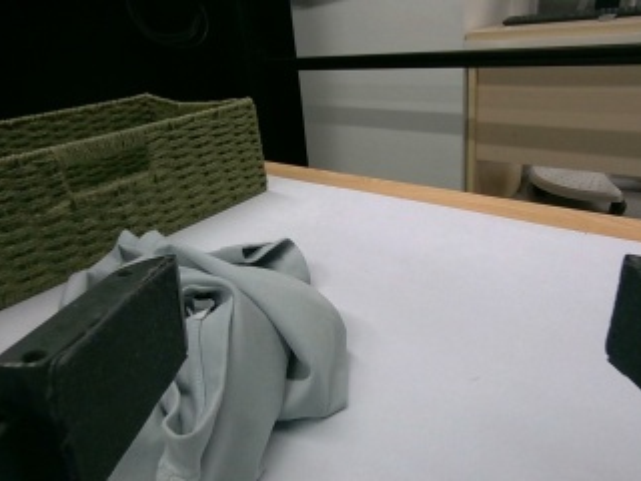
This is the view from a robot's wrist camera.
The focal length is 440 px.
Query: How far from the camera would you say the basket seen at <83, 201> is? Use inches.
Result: 16.6
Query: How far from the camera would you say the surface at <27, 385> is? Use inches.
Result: 2.3
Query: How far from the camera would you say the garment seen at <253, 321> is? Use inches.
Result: 8.7
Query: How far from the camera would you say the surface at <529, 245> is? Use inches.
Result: 14.6
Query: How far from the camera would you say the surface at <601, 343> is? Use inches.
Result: 10.0
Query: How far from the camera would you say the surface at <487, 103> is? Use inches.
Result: 54.0
